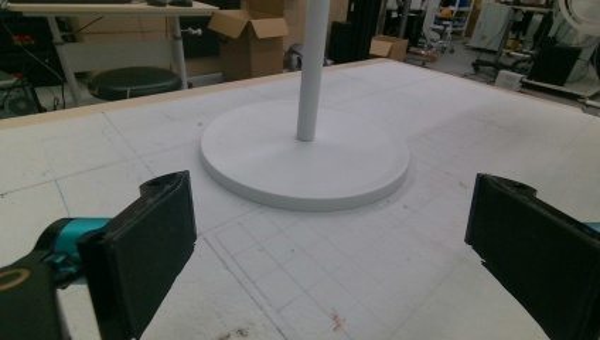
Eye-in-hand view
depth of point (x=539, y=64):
114.8 inches.
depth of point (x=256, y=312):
6.4 inches.
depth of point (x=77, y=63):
60.8 inches.
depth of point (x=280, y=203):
9.3 inches.
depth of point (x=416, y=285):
7.3 inches.
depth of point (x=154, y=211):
2.9 inches.
